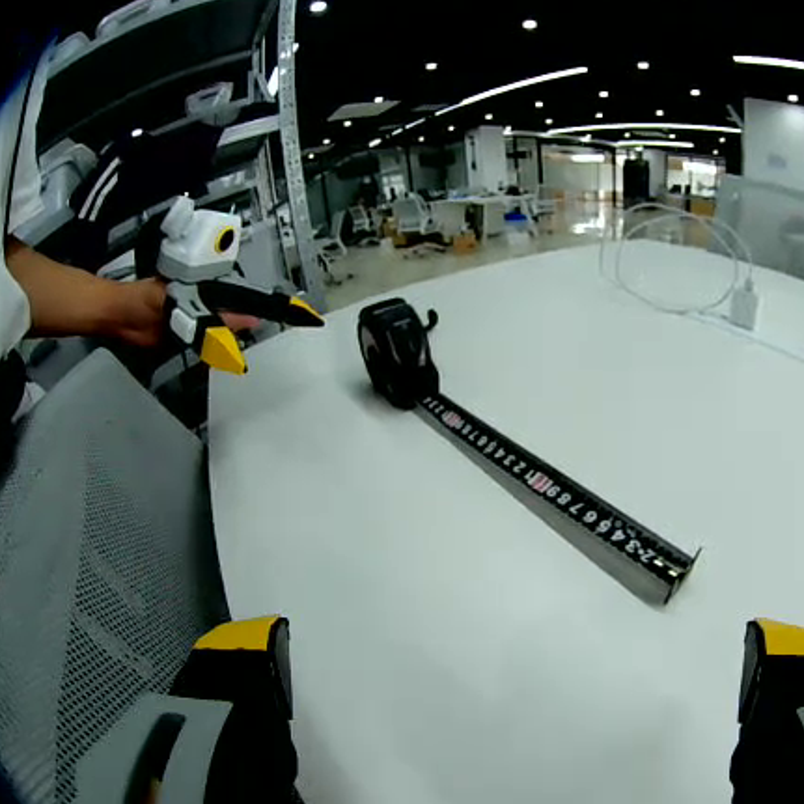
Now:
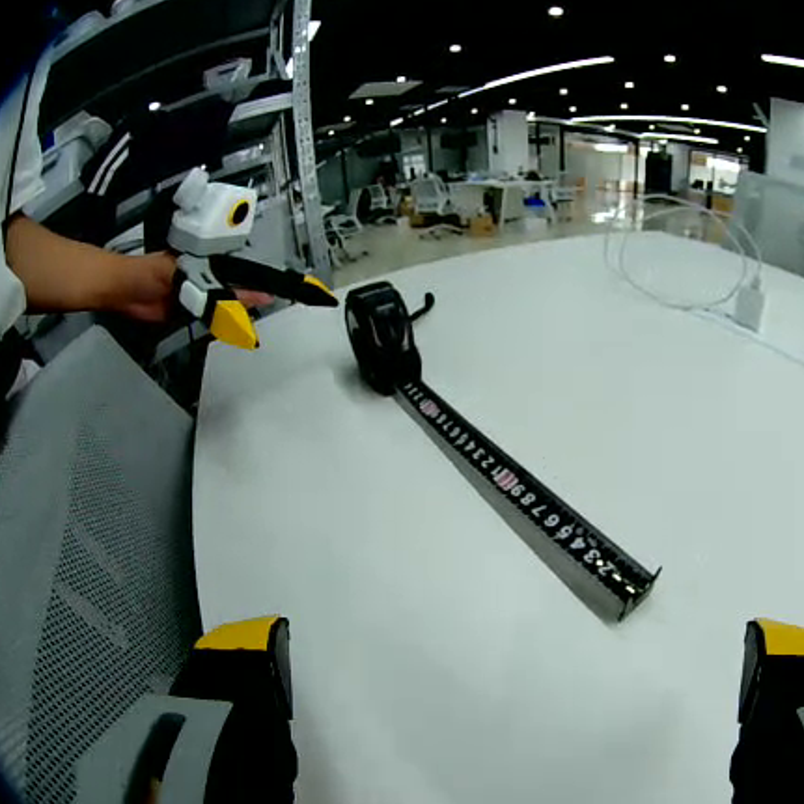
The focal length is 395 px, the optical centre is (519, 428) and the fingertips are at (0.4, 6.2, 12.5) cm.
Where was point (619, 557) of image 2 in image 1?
[658, 544]
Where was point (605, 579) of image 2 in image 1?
[648, 565]
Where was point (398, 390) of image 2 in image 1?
[418, 404]
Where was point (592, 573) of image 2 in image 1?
[635, 561]
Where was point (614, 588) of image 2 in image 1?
[658, 573]
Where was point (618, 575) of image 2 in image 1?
[660, 561]
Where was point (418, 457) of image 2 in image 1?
[444, 467]
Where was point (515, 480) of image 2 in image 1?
[550, 482]
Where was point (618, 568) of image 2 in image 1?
[659, 554]
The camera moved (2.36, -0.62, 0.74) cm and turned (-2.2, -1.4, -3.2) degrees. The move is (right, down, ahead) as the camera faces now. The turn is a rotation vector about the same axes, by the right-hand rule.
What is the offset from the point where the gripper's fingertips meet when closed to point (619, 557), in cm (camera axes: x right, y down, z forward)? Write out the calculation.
In image 1: (658, 544)
Lens distortion: too large to triangulate
Depth by eye ≈ 17.6 cm
Right of the camera ≈ 4.7 cm
Down from the camera ≈ 6.1 cm
Offset = (right, down, depth) - fingertips = (4.7, 6.1, 17.6) - (0.4, 6.2, 12.5) = (4.3, -0.1, 5.1) cm
Between the fingers? no
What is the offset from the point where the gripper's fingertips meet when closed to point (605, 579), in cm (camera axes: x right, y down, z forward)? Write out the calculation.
In image 1: (648, 565)
Lens distortion: too large to triangulate
Depth by eye ≈ 16.8 cm
Right of the camera ≈ 3.9 cm
Down from the camera ≈ 6.9 cm
Offset = (right, down, depth) - fingertips = (3.9, 6.9, 16.8) - (0.4, 6.2, 12.5) = (3.5, 0.7, 4.3) cm
Between the fingers? no
